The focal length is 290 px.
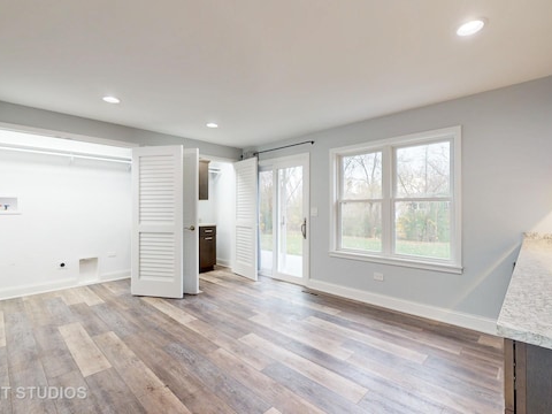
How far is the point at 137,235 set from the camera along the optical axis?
413cm

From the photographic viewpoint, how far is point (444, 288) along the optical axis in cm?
301

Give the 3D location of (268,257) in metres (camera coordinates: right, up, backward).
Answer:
(-0.12, -0.90, -5.16)

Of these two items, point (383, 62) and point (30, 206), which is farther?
point (30, 206)

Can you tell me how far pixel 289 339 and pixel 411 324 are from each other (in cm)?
132

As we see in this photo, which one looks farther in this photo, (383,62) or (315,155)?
(315,155)

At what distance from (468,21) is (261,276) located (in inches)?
173

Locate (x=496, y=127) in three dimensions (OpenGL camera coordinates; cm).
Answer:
(217, 79, -270)

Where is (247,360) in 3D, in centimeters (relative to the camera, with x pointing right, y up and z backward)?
(-22, -125, -235)

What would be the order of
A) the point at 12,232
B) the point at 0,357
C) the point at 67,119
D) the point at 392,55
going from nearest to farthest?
the point at 392,55 < the point at 0,357 < the point at 67,119 < the point at 12,232

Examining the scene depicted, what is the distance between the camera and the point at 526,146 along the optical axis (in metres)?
2.54

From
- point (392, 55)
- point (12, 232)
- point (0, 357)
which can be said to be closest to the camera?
point (392, 55)

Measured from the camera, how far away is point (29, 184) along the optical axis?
4.46 meters

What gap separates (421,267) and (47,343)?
3830mm

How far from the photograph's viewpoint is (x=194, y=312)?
347cm

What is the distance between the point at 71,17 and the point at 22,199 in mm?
3712

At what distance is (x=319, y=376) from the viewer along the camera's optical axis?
2094 mm

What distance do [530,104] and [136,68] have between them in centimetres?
349

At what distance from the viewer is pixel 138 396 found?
6.45ft

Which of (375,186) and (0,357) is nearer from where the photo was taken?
(0,357)

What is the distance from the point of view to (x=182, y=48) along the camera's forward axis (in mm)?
2123

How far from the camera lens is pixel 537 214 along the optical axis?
8.12ft

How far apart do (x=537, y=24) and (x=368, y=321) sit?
280cm
